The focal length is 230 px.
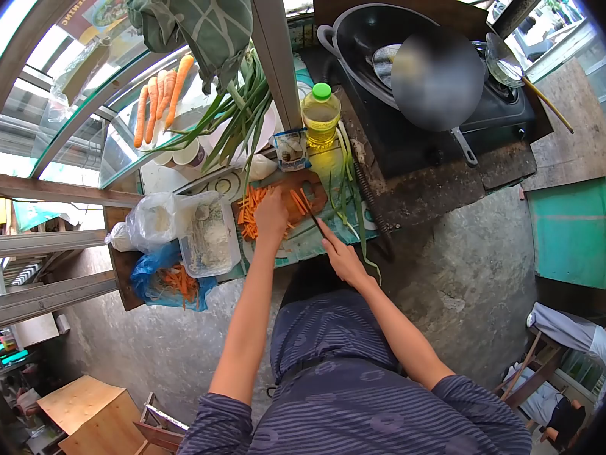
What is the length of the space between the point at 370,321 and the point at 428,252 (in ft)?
3.861

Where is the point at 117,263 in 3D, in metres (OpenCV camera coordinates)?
(-0.486, 0.096, 0.466)

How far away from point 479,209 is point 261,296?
179.4 centimetres

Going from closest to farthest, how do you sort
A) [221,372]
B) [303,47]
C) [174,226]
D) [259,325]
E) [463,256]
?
[221,372] → [259,325] → [174,226] → [303,47] → [463,256]

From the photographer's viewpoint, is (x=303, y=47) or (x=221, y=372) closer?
(x=221, y=372)

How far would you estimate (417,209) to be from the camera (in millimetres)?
573

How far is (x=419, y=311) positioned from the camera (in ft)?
4.633

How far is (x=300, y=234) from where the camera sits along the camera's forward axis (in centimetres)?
58.7

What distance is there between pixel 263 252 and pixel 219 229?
0.233 meters

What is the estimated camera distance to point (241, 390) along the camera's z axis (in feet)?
0.794

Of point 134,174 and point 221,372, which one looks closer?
point 221,372

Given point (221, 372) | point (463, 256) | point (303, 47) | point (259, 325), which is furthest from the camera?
point (463, 256)

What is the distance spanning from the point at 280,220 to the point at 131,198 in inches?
15.55

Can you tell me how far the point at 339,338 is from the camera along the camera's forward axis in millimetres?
401

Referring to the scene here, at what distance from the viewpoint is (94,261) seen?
1545mm

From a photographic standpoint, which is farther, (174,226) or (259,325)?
(174,226)

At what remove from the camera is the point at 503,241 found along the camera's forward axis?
1.544 meters

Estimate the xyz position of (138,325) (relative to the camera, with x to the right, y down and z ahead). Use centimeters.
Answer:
(-145.2, 88.2, 155.0)

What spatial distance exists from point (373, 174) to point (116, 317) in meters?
2.366

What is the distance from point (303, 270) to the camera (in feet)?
2.635

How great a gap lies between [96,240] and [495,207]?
7.774ft

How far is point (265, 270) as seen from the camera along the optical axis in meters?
0.410

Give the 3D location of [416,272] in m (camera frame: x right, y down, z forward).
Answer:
(0.768, 0.302, 1.416)
